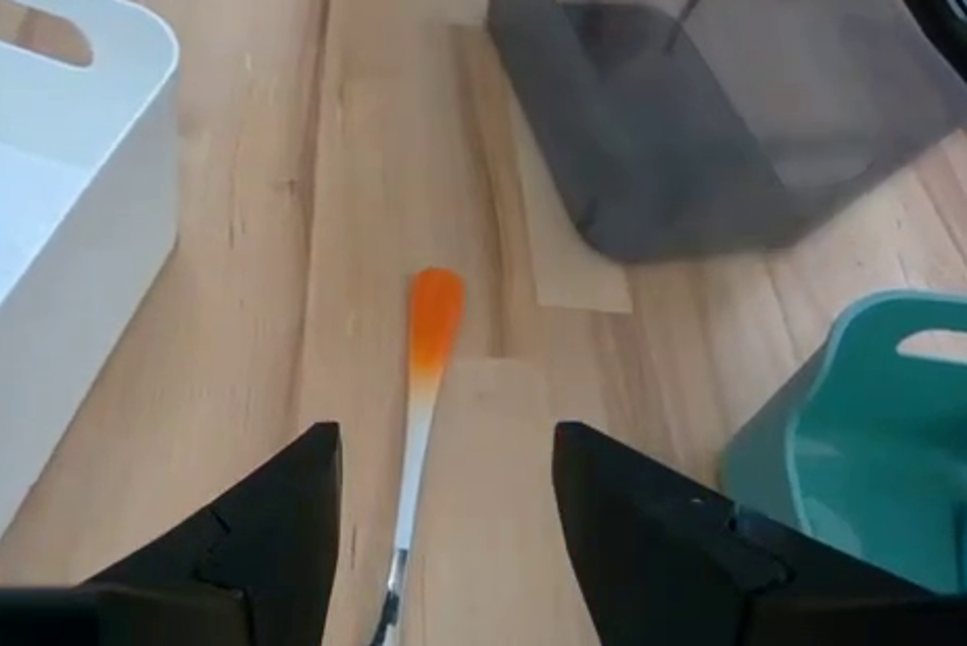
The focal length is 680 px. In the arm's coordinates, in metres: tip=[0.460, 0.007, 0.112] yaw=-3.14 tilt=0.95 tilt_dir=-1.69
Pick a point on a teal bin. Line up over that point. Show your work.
Teal bin: at (869, 454)
Spot straight below the gripper: (366, 600)
Gap right in the image ≈ 0.193 m
Gap up in the image ≈ 0.059 m
Image right, in the arm's axes = (cos(yaw), sin(yaw)) = (cos(-3.14), sin(-3.14)) = (-1.000, -0.002)
Image up, in the arm's axes = (-sin(yaw), cos(yaw)) = (0.002, -1.000)
Move = gap right × image right + gap up × image up = 0.193 × (-1.000, -0.002) + 0.059 × (0.002, -1.000) = (-0.193, -0.059) m
Goal = tip + move = (0.460, 0.007) + (-0.193, -0.059) = (0.267, -0.052) m
Length of the move = √((-0.193)² + (-0.059)²) = 0.202 m
Lined up before the move (within 0.02 m)? 0.202 ≥ 0.02, so no
